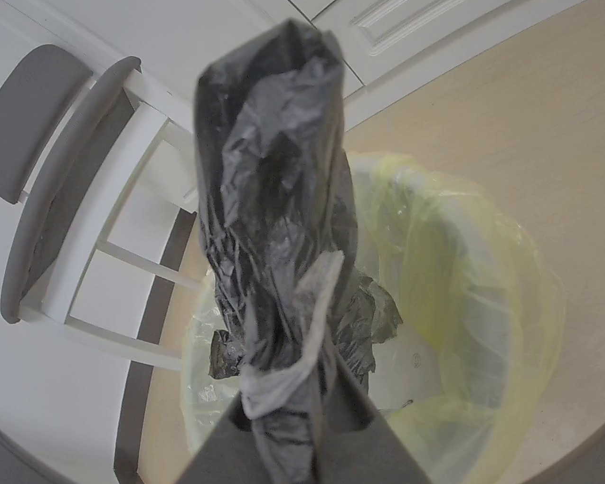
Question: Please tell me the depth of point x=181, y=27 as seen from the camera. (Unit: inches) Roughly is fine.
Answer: 13 in.

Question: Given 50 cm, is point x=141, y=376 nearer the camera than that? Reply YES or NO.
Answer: NO.

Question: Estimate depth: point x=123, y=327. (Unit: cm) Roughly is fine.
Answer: 81 cm.

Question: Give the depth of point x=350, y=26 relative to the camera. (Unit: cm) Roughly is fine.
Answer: 35 cm.

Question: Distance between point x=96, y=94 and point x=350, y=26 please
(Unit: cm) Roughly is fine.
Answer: 43 cm.

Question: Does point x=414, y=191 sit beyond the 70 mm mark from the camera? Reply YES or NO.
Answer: YES.

